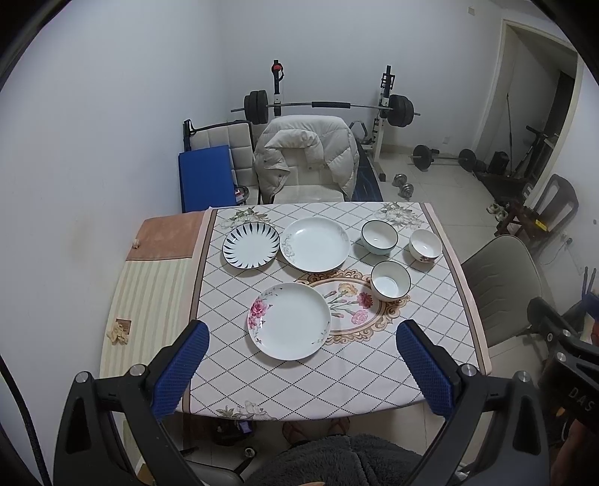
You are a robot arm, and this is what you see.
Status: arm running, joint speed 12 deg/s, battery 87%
Question: What distance is there between the puffy coat at (310,156) and the table at (442,337)? Answer in m.
Answer: 1.048 m

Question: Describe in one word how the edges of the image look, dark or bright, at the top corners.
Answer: Dark

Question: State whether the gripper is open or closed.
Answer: The gripper is open.

Question: Guess how far the big white plate at (315,244) is from the lens. Answer in m.
Answer: 0.676 m

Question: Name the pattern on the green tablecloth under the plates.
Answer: The tablecloth is white, with a diamond lattice pattern.

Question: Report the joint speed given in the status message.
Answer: 12 deg/s

